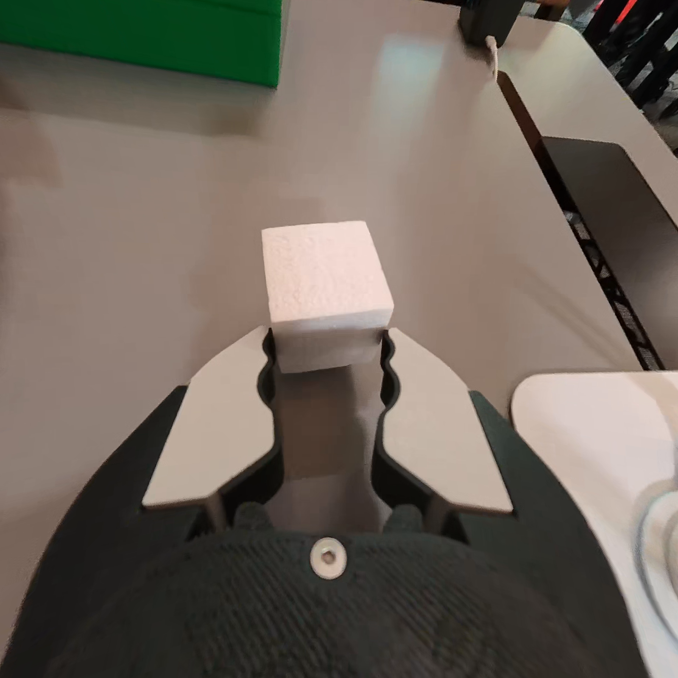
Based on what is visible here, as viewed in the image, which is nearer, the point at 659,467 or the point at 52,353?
the point at 52,353

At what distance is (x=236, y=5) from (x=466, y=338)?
0.30 m

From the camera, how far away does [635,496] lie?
6.78 inches

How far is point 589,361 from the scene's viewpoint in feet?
0.70

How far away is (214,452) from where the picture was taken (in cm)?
7.1

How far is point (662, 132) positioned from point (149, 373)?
2.80 meters

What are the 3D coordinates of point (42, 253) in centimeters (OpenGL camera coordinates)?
(-18.0, 5.1, -18.1)

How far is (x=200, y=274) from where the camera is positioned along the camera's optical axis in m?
0.19

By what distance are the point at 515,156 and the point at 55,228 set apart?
379 millimetres

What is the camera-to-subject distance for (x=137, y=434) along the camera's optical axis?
7.4 centimetres

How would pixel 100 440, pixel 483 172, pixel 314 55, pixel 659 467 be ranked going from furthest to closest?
pixel 314 55
pixel 483 172
pixel 659 467
pixel 100 440

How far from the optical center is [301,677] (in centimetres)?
3.8

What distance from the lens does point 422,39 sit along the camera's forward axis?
377 millimetres

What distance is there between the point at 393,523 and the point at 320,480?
103 millimetres

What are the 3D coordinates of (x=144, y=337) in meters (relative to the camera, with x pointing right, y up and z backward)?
(-0.110, 0.001, -0.169)

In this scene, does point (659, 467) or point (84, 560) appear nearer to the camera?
point (84, 560)

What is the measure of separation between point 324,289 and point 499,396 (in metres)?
0.14

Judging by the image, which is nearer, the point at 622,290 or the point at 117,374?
the point at 117,374

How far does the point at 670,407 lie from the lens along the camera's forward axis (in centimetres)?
20.1

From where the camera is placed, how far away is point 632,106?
38.5 centimetres

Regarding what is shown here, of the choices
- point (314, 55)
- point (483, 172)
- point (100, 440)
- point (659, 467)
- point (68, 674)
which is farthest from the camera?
point (314, 55)

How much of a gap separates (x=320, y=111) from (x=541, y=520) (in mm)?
337

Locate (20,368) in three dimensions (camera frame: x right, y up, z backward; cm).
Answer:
(-16.5, -1.5, -15.2)
